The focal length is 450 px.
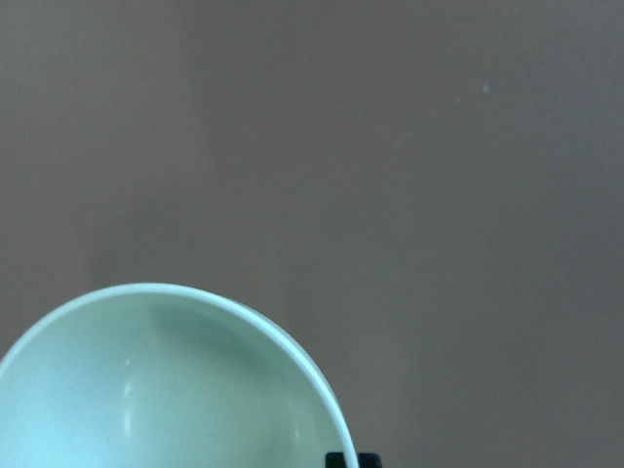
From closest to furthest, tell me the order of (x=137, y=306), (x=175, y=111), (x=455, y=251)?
1. (x=137, y=306)
2. (x=455, y=251)
3. (x=175, y=111)

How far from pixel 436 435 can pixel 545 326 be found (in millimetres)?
68

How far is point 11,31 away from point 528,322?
0.32 metres

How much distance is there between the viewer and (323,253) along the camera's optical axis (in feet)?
0.70

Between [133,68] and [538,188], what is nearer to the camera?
[538,188]

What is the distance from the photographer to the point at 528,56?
7.05 inches

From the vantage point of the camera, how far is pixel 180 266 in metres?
0.24

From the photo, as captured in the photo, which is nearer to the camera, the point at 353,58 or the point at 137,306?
the point at 137,306

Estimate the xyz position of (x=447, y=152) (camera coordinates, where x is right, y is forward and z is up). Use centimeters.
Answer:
(5.7, 19.2, 3.4)

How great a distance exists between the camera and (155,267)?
243mm

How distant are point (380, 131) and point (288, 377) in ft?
0.38

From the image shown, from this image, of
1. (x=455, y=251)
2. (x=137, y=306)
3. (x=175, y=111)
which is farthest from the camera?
(x=175, y=111)

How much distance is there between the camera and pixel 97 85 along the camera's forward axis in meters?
0.25

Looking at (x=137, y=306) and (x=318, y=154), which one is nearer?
(x=137, y=306)

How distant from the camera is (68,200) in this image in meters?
0.26

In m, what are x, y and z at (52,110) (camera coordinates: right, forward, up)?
(-0.149, 0.257, 0.070)

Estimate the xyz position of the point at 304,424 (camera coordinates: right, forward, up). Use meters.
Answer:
(-0.004, 0.188, -0.080)

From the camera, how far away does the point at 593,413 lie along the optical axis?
0.18 metres

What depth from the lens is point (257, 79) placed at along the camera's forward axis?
21.6 centimetres

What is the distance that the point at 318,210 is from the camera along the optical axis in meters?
0.21

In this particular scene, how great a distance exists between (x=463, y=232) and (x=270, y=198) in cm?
9.0

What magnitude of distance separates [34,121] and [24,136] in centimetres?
1.1

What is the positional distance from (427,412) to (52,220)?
230mm
